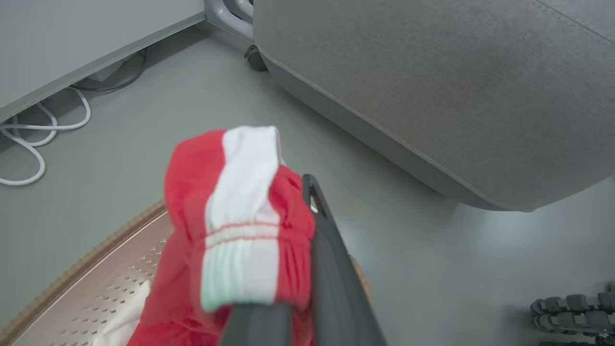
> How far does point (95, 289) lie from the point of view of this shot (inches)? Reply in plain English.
In camera coordinates, point (95, 289) has a depth of 8.4 inches.
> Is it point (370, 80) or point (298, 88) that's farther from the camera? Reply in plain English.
Between point (370, 80) and point (298, 88), the object deeper in the scene is point (298, 88).
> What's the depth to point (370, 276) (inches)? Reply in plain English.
Point (370, 276) lies at roughly 14.7 inches from the camera.
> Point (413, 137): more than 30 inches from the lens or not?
no
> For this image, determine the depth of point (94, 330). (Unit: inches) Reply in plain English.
Measured from the camera, point (94, 330) is 9.1 inches away.
